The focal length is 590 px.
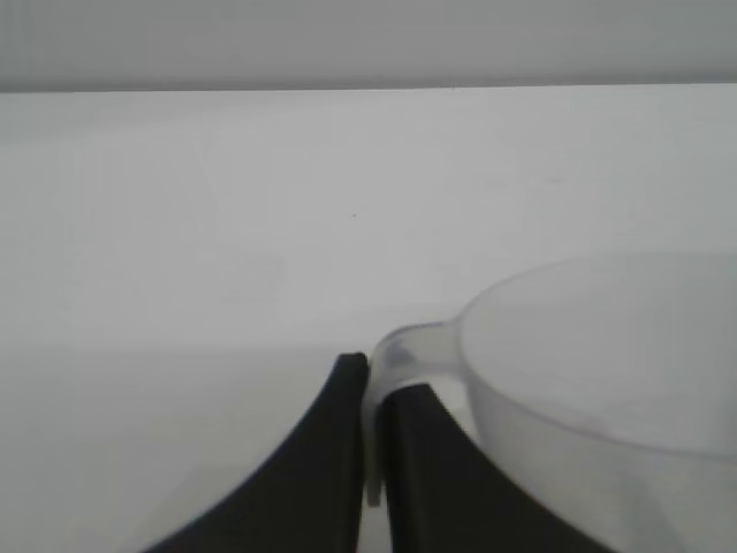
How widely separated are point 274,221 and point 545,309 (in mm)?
112

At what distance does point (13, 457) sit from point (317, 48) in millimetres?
250

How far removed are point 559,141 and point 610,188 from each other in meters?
0.043

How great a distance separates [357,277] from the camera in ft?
0.724

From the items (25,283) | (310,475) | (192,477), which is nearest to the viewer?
(310,475)

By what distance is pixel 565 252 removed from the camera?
231mm

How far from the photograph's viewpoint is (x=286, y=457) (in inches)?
3.23

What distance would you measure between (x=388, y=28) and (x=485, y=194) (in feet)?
0.416

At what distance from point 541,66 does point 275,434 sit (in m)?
0.267

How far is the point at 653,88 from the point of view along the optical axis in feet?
1.103

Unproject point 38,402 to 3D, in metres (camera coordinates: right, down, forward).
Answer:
(-0.101, 0.042, 0.179)

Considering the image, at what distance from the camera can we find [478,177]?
0.883ft

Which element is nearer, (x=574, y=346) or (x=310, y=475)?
(x=310, y=475)

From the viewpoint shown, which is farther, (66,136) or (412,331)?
(66,136)

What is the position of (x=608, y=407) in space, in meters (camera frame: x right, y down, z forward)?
(0.069, 0.044, 0.179)

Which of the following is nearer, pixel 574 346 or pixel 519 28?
pixel 574 346

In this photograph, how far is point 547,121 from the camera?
1.009 ft

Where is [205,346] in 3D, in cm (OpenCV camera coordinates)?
(-5.6, 2.8, 19.6)

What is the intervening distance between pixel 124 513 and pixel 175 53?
0.254 m

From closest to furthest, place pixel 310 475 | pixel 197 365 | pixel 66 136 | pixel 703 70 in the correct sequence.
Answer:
pixel 310 475
pixel 197 365
pixel 66 136
pixel 703 70

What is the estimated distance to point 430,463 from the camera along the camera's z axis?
81 mm

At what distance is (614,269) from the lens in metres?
0.224

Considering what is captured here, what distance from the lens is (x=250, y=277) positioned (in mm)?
220
